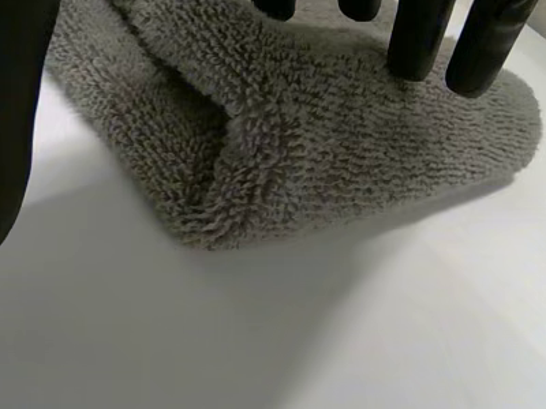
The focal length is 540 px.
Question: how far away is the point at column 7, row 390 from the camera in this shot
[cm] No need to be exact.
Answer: 12

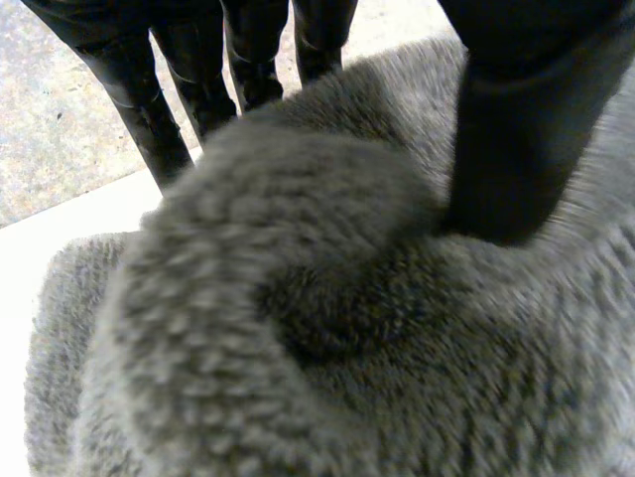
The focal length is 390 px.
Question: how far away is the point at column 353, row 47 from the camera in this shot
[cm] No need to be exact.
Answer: 63

